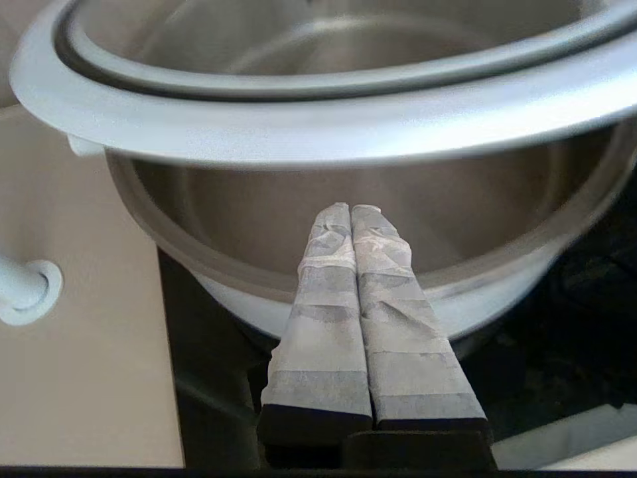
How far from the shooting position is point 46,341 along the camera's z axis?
33.6 centimetres

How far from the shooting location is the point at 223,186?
0.36 metres

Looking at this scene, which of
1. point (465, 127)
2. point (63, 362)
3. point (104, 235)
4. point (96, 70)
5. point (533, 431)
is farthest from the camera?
point (104, 235)

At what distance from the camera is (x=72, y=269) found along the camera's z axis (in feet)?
1.21

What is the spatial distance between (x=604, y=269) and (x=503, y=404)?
0.427 ft

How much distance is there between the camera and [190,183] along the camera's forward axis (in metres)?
0.34

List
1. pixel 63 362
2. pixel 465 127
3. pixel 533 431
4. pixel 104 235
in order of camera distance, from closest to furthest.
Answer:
pixel 465 127, pixel 533 431, pixel 63 362, pixel 104 235

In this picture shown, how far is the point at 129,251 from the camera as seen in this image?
371 mm

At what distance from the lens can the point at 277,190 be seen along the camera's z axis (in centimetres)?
36.1

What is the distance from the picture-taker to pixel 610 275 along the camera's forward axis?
0.32 meters

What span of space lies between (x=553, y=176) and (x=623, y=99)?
0.18 metres

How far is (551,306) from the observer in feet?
1.02

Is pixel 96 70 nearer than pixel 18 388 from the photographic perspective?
Yes

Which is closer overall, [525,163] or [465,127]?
[465,127]

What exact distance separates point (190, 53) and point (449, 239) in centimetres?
24.9

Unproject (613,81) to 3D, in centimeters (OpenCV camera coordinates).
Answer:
(7.6, -4.1, 11.3)

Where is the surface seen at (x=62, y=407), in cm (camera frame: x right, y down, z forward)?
(-18.4, 12.1, 30.6)

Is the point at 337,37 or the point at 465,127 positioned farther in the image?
the point at 337,37

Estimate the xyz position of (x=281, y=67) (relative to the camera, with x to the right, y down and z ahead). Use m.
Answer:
(-0.035, -0.161, 0.408)

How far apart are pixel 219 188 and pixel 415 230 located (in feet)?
0.53

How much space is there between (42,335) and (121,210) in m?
0.12

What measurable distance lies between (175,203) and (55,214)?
0.17 m

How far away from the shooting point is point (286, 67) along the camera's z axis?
0.41 meters
